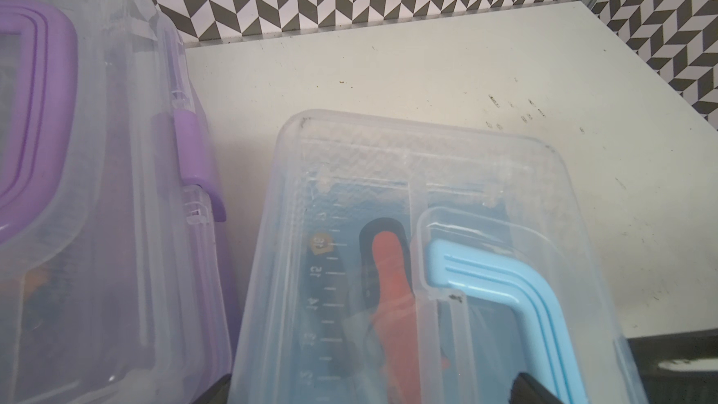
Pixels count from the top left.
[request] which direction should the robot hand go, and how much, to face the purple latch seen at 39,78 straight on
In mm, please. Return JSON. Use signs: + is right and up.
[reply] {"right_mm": -135, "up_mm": 85}
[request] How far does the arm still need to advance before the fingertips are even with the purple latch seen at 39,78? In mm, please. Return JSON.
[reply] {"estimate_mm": 68}
